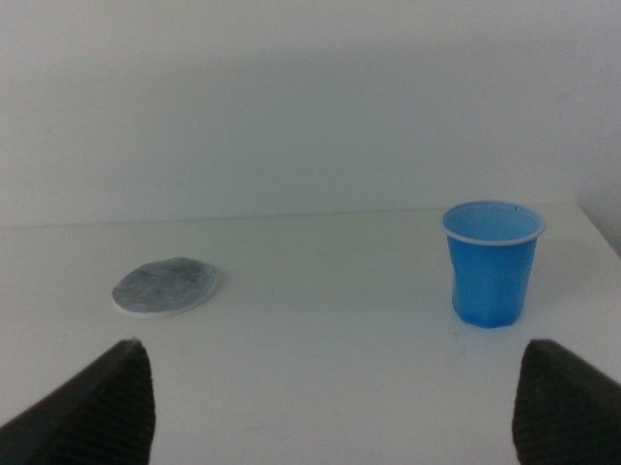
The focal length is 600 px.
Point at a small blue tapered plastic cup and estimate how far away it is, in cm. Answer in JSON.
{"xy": [494, 227], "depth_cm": 45.4}
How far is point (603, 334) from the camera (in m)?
0.430
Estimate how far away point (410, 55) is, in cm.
58.6
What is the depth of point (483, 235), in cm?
45.6
